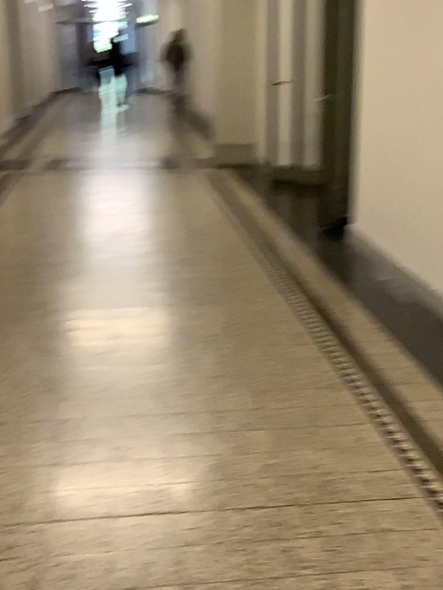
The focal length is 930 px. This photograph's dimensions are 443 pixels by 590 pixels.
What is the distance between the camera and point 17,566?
2.65 meters

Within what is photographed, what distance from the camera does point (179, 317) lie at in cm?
493

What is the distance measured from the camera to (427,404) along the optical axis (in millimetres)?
3773

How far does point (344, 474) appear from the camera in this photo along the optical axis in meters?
3.19

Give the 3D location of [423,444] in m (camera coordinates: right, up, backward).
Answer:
(0.74, -0.55, -3.41)

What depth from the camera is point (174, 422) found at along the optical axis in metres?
3.64

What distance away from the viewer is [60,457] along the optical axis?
333 centimetres

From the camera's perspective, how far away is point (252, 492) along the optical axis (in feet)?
10.1

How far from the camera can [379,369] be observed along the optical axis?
13.7 feet

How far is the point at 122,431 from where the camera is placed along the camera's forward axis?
356 cm

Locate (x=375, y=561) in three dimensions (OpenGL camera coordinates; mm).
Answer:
(436, -756, -2644)
